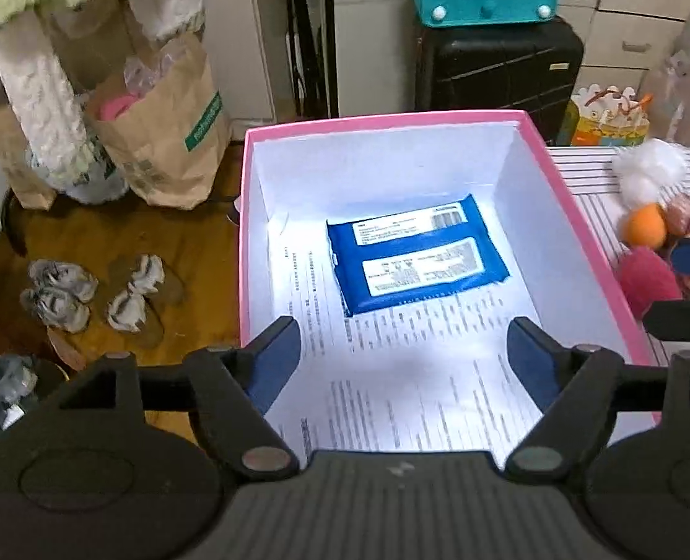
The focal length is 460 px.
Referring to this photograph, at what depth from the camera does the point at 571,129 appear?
1.142 m

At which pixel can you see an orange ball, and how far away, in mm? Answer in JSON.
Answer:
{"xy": [645, 225], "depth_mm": 345}

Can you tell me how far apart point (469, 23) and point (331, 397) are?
793 millimetres

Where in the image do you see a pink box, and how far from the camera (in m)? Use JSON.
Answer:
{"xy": [536, 217], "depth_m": 0.308}

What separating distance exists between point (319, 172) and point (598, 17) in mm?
1063

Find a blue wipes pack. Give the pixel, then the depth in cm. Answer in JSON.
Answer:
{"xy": [415, 253], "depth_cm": 35.4}

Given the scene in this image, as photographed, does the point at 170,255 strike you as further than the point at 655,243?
Yes

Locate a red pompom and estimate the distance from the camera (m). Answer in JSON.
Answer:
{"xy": [648, 278], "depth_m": 0.311}

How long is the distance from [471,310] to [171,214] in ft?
3.629

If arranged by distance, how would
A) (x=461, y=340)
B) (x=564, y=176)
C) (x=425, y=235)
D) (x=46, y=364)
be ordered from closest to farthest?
(x=461, y=340) → (x=425, y=235) → (x=564, y=176) → (x=46, y=364)

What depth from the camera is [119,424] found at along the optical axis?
6.8cm

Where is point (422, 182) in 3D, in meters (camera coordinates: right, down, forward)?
(0.061, -0.077, 0.359)

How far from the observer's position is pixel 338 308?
34.9cm

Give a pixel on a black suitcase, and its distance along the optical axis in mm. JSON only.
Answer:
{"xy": [496, 70], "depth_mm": 825}

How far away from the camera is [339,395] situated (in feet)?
1.028

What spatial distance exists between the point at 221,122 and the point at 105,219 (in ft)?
1.661

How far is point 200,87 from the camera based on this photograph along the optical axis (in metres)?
0.975

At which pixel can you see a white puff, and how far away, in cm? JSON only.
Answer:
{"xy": [657, 163], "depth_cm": 34.8}

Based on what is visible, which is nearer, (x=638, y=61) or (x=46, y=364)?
(x=46, y=364)

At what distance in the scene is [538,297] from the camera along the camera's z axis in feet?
1.070

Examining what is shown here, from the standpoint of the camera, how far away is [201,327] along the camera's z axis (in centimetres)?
108.8

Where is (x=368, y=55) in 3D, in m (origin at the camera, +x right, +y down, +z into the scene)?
(0.049, -0.538, 1.021)

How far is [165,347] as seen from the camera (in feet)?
3.477
